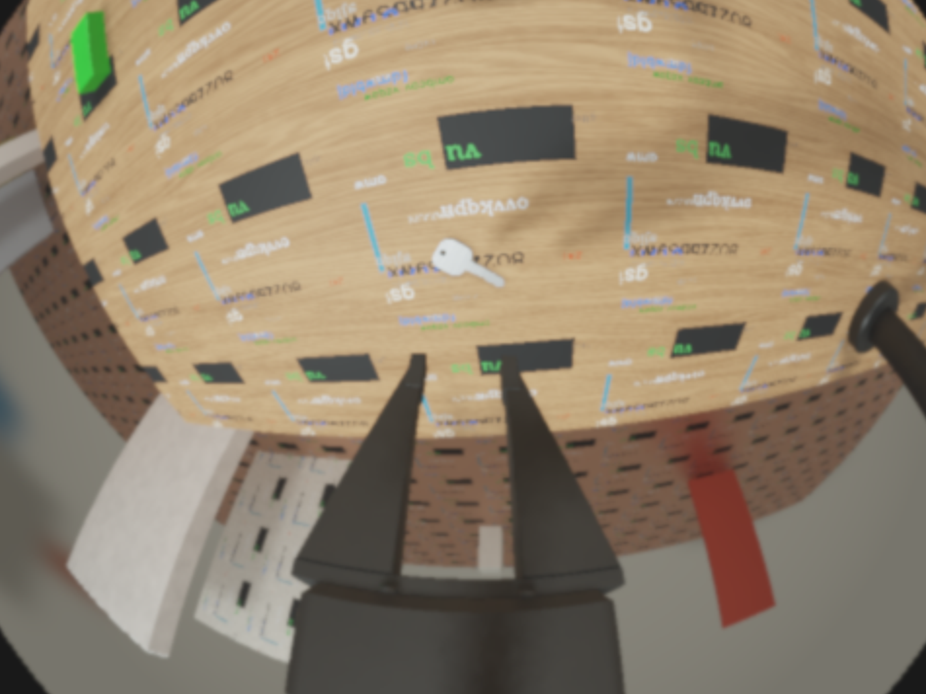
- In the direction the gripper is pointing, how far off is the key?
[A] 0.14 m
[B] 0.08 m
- B
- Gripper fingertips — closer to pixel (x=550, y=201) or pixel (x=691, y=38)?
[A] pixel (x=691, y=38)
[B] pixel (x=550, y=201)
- B
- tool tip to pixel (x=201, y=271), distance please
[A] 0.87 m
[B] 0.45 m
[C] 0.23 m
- C
